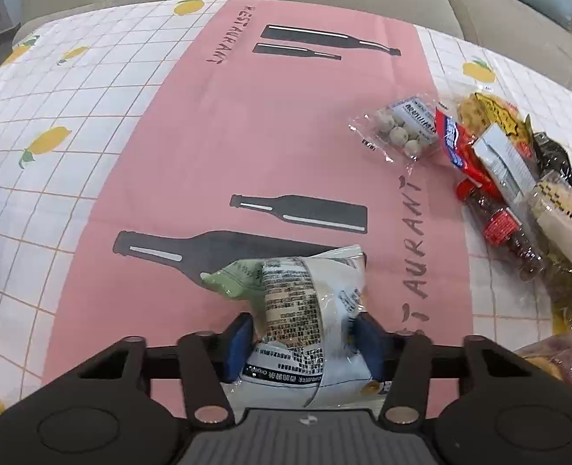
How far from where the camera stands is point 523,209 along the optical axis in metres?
0.204

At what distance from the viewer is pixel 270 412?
0.201ft

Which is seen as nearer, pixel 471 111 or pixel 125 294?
pixel 125 294

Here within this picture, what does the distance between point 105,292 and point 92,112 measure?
0.201 meters

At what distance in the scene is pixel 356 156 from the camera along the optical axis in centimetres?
25.9

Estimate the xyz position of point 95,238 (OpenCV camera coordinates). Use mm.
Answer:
(-143, 3, 213)

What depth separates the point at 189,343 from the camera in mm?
94

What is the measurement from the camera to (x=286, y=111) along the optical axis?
0.280 metres

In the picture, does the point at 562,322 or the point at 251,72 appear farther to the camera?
the point at 251,72

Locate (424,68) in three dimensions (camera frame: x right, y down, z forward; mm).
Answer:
(168, -206, 338)

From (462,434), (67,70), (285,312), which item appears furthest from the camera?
(67,70)

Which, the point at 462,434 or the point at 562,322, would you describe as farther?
the point at 562,322

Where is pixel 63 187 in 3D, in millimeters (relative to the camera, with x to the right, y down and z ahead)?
(-195, -41, 234)

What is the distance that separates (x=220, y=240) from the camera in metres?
0.217

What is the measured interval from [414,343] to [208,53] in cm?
35.9

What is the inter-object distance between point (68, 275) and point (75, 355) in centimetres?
6.0

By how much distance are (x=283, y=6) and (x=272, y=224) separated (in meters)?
0.375

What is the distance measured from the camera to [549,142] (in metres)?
0.276

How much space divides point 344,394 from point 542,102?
505 mm

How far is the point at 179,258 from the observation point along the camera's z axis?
0.209m

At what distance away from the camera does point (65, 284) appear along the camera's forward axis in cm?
19.5

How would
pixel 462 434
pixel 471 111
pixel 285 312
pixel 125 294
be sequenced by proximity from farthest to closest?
pixel 471 111, pixel 125 294, pixel 285 312, pixel 462 434

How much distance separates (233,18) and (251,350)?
424mm
